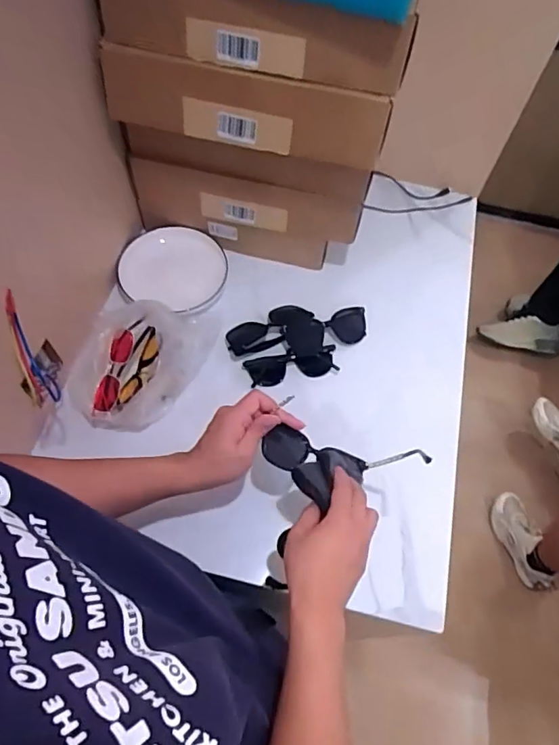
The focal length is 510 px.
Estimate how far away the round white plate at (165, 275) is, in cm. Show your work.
Opposite edges: (116, 269), (228, 269)
True size ≈ 18.4 cm
Apparent size = 228 − 116 = 112 px
Distance from the camera = focal length × true size / apparent size = 510 × 18.4 / 112 = 83.8 cm
